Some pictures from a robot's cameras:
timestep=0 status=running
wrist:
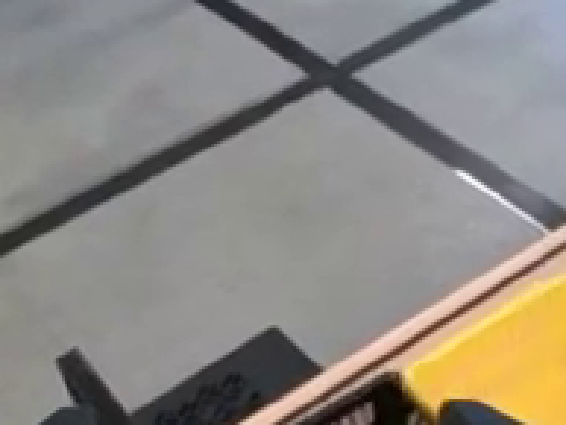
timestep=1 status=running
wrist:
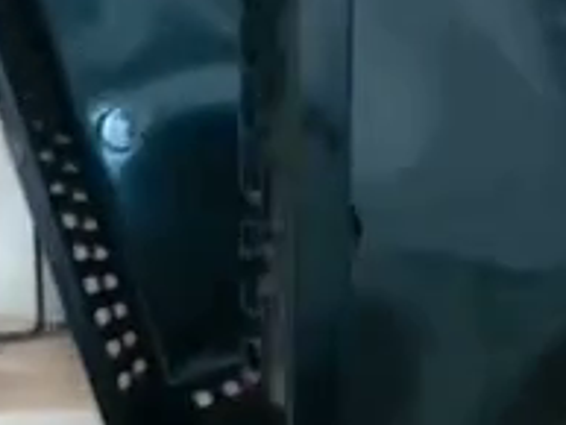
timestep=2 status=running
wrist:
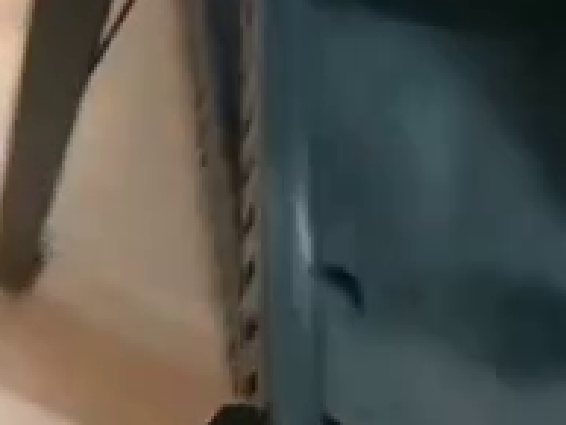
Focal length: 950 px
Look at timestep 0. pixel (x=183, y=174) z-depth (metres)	2.21
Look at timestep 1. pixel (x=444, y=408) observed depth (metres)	0.15
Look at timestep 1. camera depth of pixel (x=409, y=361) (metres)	0.15
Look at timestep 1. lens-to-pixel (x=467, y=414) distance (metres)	0.15
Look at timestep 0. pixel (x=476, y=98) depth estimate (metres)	2.33
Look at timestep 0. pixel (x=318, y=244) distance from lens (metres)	1.98
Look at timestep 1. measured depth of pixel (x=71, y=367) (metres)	0.27
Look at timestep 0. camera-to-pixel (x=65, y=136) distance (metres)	2.38
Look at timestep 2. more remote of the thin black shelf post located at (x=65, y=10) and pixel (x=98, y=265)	pixel (x=98, y=265)
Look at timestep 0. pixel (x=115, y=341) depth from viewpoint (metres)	1.82
